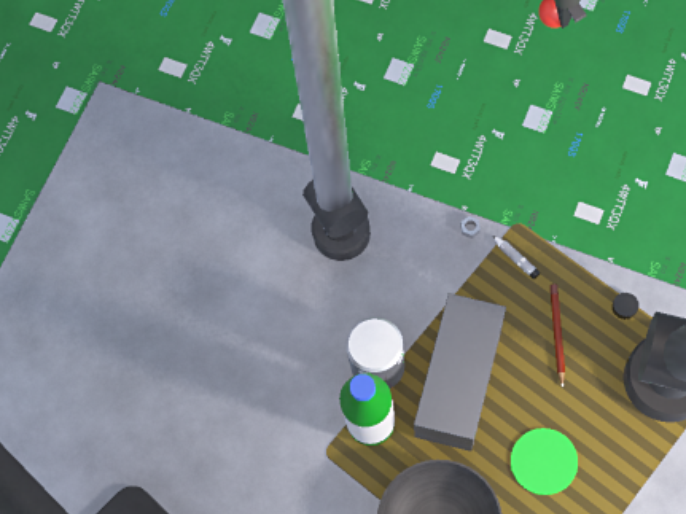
| the bottle @ x=368, y=409 camera range | 4.5 ft |
| the box @ x=459, y=371 z-depth | 4.8 ft |
| front-most of the surface at x=503, y=206, the marker @ x=557, y=331 | the marker @ x=557, y=331 |
